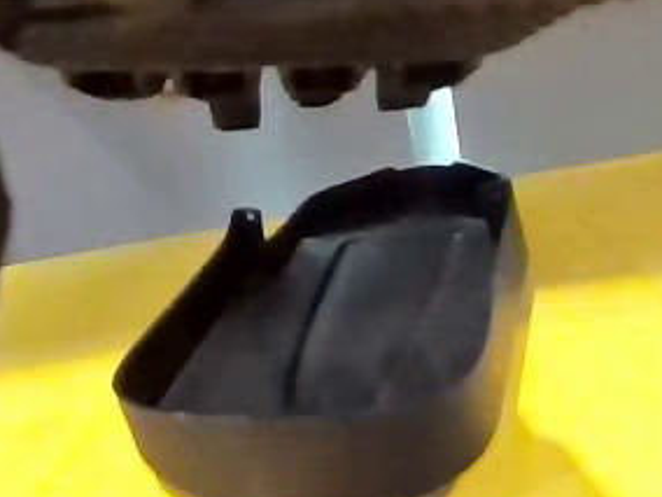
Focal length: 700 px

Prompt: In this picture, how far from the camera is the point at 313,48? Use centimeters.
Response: 6.5 cm

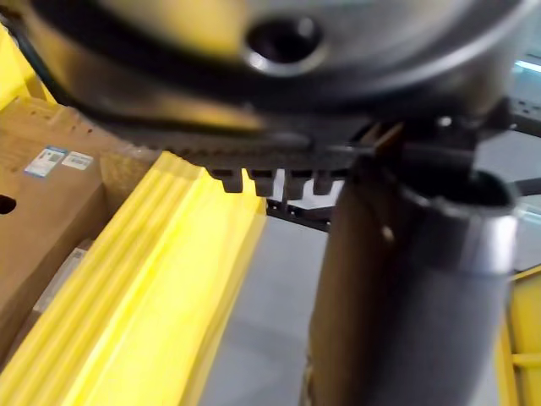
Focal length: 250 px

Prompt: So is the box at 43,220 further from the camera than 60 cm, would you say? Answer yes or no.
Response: no

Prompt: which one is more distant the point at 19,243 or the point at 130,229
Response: the point at 19,243

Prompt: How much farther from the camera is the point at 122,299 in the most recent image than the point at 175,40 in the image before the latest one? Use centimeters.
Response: 11.5 cm

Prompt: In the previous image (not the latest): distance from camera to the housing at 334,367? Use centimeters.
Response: 28.9 cm

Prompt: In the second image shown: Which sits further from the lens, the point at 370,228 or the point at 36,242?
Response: the point at 36,242

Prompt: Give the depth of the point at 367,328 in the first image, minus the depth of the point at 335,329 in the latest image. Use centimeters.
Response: 25.0 cm

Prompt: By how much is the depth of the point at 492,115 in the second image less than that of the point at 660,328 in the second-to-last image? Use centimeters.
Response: 24.4 cm

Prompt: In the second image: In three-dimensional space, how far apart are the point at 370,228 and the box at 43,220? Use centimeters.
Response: 51.6 cm

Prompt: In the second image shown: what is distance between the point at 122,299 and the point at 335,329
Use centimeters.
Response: 16.9 cm

